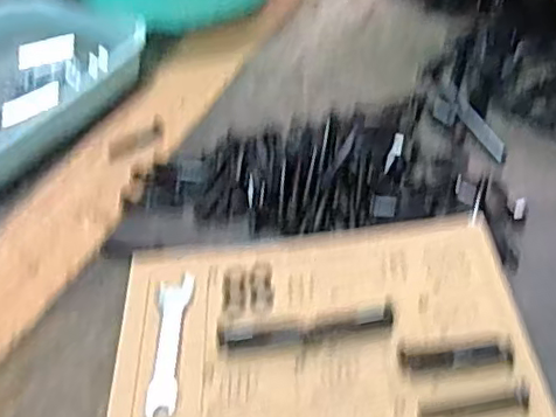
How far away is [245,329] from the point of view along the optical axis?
526 mm

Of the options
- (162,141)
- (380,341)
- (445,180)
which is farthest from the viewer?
(162,141)

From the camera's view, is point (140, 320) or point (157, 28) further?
point (157, 28)

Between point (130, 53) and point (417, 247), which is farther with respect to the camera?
point (130, 53)

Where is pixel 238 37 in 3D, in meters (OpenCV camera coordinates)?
(-0.049, -0.227, 0.894)

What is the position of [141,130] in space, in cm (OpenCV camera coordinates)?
(-14.6, -8.8, 76.9)

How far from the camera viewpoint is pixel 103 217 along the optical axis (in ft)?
2.236

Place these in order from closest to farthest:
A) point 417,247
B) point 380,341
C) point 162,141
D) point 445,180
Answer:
point 380,341
point 417,247
point 445,180
point 162,141

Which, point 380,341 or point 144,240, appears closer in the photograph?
point 380,341

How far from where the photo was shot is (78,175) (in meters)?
0.728

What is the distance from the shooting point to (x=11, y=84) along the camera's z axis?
0.863 meters

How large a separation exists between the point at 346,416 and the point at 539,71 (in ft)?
1.631

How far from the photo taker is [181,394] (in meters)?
0.500

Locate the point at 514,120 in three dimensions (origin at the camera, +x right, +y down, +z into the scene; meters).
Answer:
(0.264, -0.097, 0.711)

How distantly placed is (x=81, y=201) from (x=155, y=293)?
18.4 cm

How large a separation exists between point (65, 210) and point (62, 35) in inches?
12.73

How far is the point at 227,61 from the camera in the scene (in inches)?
33.67

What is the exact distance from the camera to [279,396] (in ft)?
1.603

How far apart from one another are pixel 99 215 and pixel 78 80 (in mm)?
259

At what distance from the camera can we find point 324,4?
962 millimetres

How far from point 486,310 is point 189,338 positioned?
227mm

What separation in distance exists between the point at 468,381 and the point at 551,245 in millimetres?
182

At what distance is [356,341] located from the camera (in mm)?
509
